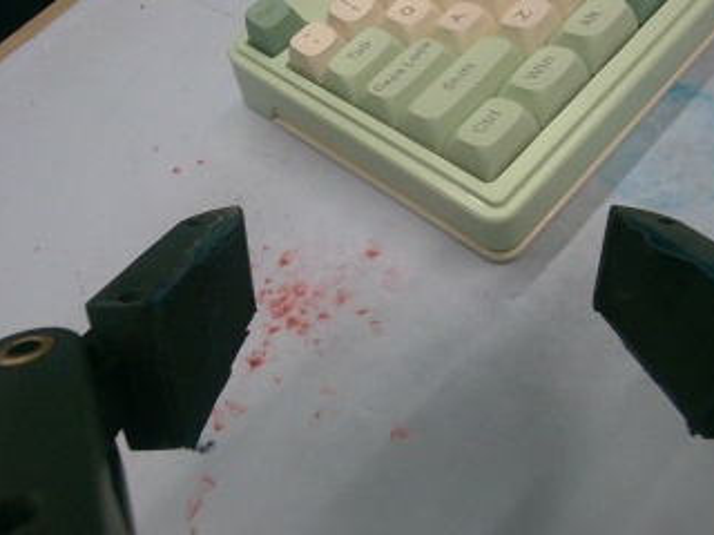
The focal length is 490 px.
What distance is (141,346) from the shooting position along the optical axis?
74 millimetres

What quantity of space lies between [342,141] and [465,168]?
49 mm

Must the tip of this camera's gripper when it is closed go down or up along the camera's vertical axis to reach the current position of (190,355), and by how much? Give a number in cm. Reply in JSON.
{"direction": "down", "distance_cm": 1.9}

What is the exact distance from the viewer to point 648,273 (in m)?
0.085

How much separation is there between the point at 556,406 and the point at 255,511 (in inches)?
3.27

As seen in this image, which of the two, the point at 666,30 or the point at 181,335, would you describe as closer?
the point at 181,335

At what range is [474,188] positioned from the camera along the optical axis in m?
0.129

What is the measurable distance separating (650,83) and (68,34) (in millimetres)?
356

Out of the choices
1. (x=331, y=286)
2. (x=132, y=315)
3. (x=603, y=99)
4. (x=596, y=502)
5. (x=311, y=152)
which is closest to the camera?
(x=132, y=315)

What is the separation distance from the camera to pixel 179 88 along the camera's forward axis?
253 mm

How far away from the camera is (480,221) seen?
5.03 inches

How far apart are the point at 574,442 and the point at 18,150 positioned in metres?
0.307

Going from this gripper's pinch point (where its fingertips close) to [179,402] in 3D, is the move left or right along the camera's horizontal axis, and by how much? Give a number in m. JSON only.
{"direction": "left", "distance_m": 0.042}

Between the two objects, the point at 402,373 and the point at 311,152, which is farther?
the point at 311,152

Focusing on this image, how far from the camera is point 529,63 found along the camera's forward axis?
0.446 feet

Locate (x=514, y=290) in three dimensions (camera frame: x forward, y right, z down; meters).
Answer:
(0.134, 0.045, 0.007)

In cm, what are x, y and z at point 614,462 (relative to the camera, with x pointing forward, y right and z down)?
(10.5, 5.9, 4.4)

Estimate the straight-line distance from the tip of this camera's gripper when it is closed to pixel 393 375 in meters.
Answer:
0.045

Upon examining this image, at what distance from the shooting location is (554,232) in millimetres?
138

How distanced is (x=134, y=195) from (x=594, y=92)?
7.38 inches

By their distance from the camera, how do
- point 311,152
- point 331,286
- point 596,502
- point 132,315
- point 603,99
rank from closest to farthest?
point 132,315 → point 596,502 → point 603,99 → point 331,286 → point 311,152

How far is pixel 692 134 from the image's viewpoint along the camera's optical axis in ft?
0.448

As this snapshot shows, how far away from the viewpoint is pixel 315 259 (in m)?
0.166

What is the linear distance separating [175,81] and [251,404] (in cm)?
18.7

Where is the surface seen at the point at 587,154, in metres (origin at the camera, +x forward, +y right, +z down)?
(0.133, 0.066, -0.032)

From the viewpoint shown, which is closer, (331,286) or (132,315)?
(132,315)

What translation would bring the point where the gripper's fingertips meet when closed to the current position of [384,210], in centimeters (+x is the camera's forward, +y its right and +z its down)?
(5.8, -0.5, -1.5)
